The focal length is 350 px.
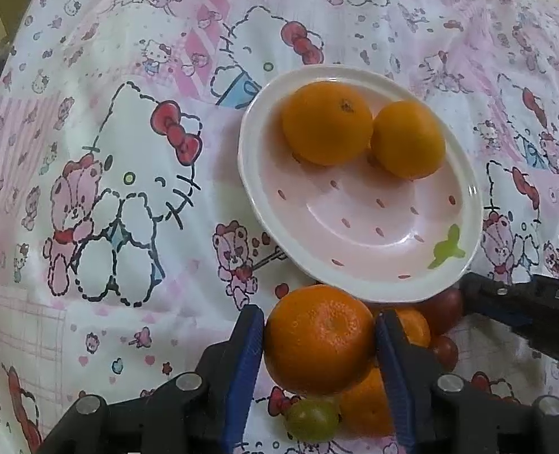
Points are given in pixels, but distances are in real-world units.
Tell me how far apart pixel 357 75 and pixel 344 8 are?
11.5cm

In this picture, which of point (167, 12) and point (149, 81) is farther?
point (167, 12)

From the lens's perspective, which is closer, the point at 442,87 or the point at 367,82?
the point at 367,82

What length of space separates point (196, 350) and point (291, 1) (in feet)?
1.080

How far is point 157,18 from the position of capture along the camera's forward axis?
23.7cm

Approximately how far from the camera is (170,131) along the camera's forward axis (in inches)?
8.36

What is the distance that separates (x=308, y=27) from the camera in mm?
297

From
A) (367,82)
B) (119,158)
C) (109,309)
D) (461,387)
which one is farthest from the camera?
(367,82)

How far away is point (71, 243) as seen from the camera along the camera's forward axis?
0.576ft

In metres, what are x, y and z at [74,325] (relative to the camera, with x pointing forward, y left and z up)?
(0.161, 0.113, -0.052)

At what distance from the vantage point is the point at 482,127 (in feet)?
1.000

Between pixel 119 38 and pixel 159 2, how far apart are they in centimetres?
5.7

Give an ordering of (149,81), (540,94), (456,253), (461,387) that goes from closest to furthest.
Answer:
(461,387), (149,81), (456,253), (540,94)

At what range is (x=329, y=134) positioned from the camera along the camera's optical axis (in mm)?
218

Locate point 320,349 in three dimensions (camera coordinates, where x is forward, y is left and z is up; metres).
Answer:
(0.106, -0.013, -0.039)

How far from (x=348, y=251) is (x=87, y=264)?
0.166 metres

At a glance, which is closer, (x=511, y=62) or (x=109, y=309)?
(x=109, y=309)

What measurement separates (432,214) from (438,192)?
0.022 m

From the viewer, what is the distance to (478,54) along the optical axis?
0.359m

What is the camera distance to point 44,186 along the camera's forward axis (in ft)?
0.613

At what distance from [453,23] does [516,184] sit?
0.773ft

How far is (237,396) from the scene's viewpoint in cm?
8.2

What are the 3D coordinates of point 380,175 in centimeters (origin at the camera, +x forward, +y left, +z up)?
(26.7, -8.0, 4.2)
